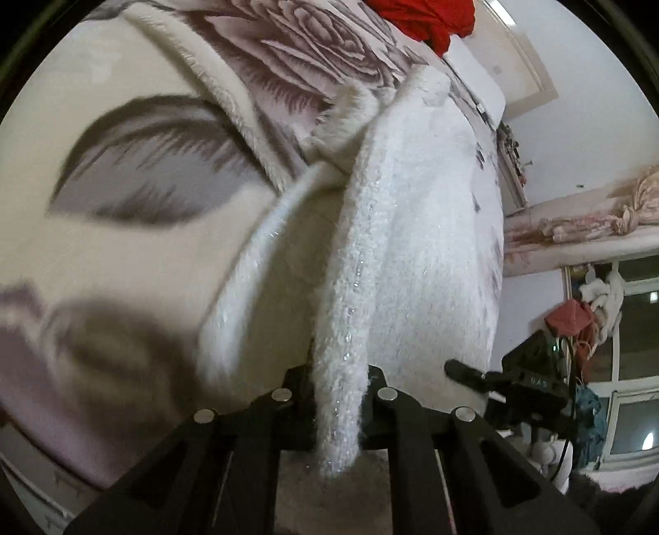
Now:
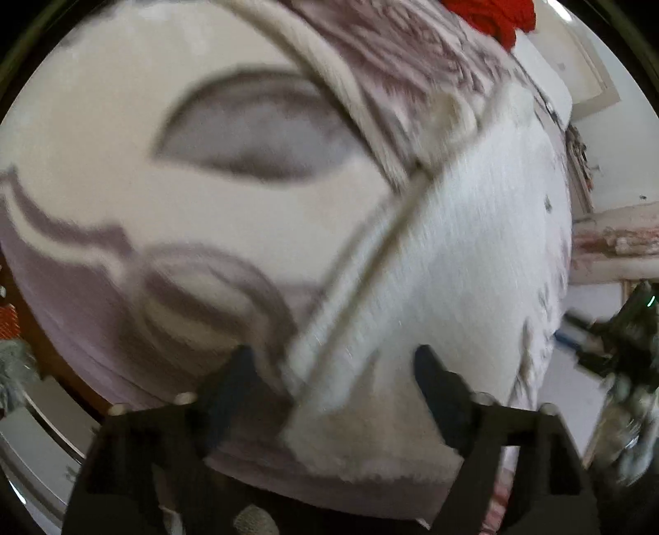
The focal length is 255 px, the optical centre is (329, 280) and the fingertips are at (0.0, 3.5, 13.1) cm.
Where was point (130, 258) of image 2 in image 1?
[40, 314]
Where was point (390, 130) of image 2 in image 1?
[285, 150]
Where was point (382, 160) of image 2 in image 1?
[278, 184]
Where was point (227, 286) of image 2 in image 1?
[126, 336]
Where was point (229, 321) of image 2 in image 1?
[134, 372]
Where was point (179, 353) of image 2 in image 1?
[99, 408]
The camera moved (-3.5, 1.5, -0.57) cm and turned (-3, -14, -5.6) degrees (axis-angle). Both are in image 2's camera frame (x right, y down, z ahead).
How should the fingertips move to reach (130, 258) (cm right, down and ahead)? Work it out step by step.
In image 1: (40, 314)
Lens distortion: too large to triangulate
Estimated depth ≈ 13.7 cm
Right of the camera ≈ -13.8 cm
Down from the camera ≈ -1.5 cm
Offset = (right, down, depth) − fingertips = (-13.8, -1.5, 13.7) − (0.0, 3.5, 13.1) = (-13.8, -5.0, 0.6) cm
Between the fingers? no
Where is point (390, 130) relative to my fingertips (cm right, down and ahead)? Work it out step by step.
In image 1: (285, 150)
Lens distortion: too large to triangulate
Estimated depth ≈ 20.4 cm
Right of the camera ≈ 5.7 cm
Down from the camera ≈ -14.0 cm
Offset = (right, down, depth) − fingertips = (5.7, -14.0, 20.4) − (0.0, 3.5, 13.1) = (5.7, -17.5, 7.3) cm
Between the fingers? no
